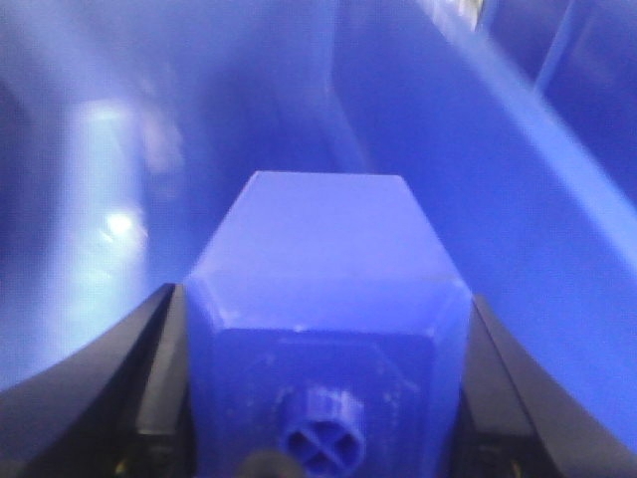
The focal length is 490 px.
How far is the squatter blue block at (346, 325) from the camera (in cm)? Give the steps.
Physical size ≈ 4.3 cm
Opposite edges: (189, 325), (466, 325)
Size in the image = 466 - 189 = 277 px
Depth = focal length * physical size / size in the image = 490 * 4.3 / 277 = 7.6 cm
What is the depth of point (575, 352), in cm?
20.2
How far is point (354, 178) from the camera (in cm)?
14.0
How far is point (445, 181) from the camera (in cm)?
29.9
